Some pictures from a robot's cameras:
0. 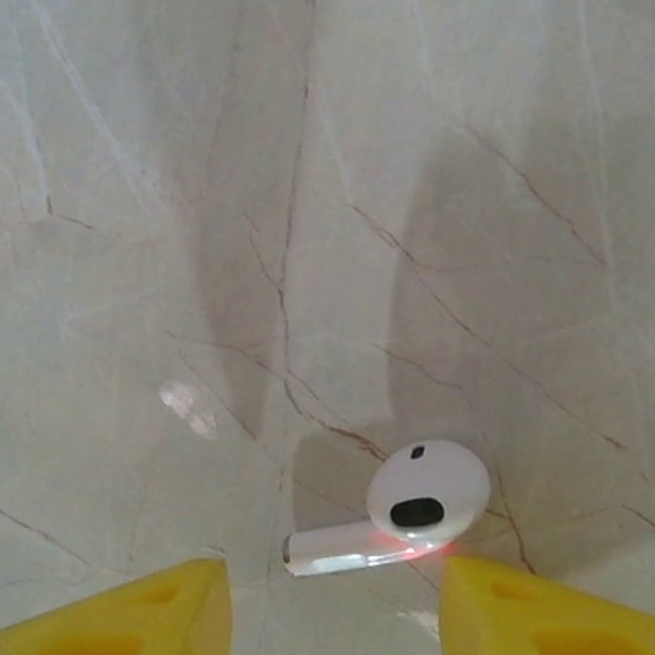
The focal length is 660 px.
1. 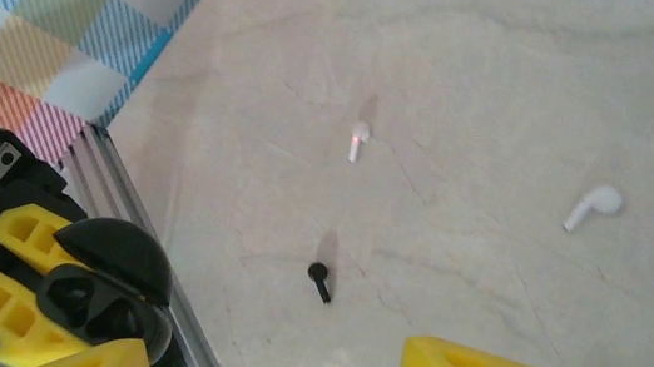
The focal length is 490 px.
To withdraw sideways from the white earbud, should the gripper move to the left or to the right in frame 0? left
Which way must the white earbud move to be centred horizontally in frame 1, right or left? left
